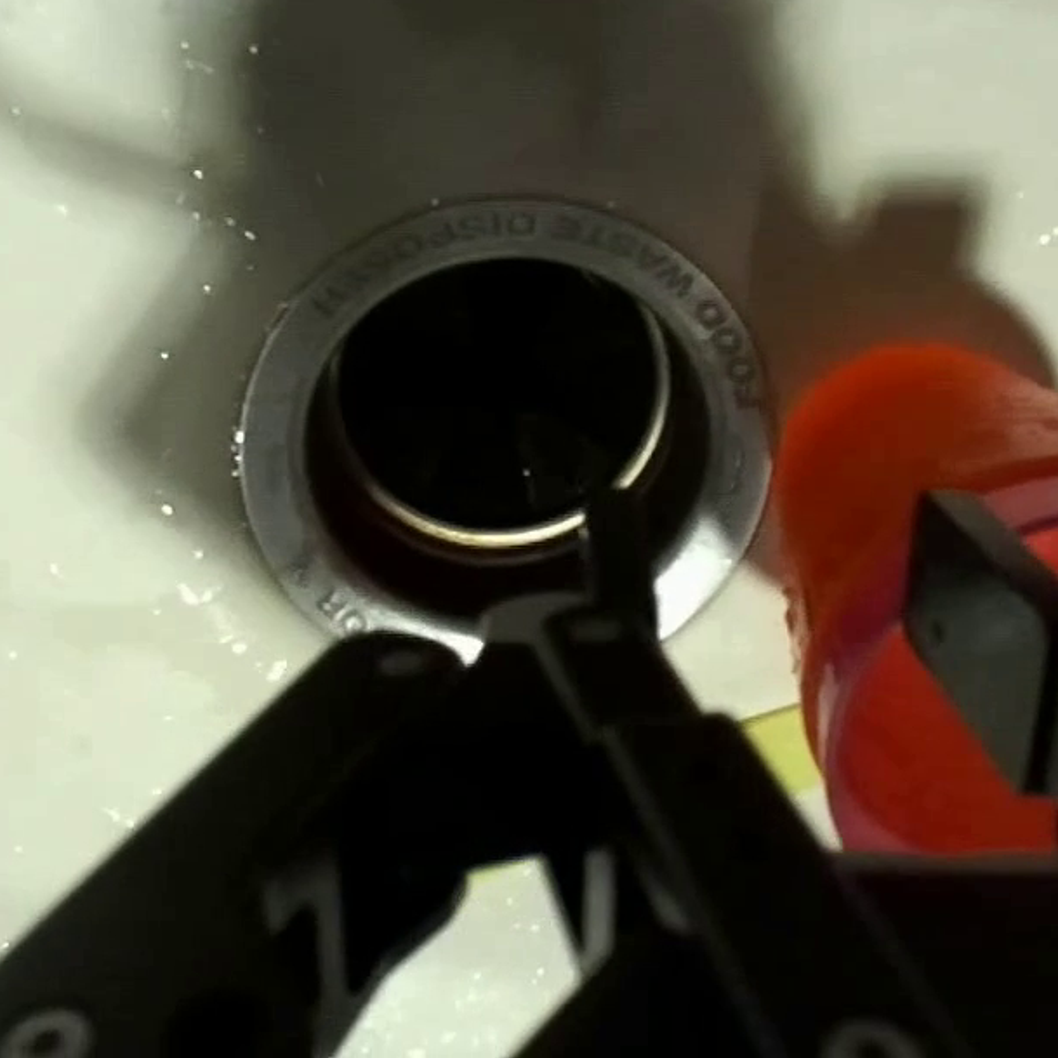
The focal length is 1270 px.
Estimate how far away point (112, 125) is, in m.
0.23
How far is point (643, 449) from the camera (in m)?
0.28
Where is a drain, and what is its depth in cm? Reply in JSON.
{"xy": [509, 367], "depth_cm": 27.0}
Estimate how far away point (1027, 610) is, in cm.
13.2
